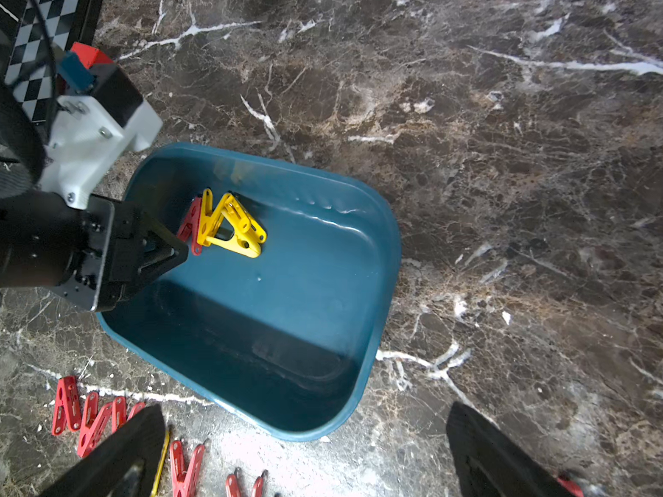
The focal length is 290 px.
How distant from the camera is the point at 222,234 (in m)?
0.28

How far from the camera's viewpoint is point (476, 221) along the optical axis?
240mm

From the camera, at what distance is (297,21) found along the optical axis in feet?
1.05

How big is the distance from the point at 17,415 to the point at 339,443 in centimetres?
39.6

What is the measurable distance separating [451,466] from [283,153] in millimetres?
283

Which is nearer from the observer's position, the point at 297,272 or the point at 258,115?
the point at 297,272

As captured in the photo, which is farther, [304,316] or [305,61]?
[305,61]

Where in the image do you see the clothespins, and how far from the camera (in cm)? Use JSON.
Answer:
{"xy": [208, 233], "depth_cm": 27.4}

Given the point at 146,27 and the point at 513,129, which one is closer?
the point at 513,129

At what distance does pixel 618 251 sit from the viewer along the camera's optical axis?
0.712 ft

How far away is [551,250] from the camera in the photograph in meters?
0.23

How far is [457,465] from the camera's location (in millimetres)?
92

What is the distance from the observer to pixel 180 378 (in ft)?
0.64

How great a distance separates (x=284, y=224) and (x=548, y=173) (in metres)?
0.21

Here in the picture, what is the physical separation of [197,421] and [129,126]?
0.24 m

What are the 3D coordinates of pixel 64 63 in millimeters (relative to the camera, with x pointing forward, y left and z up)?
(160, 163, 105)

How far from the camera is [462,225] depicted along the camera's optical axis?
242 millimetres

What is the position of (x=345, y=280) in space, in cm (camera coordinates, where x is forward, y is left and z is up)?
(24.9, -1.1, -2.6)
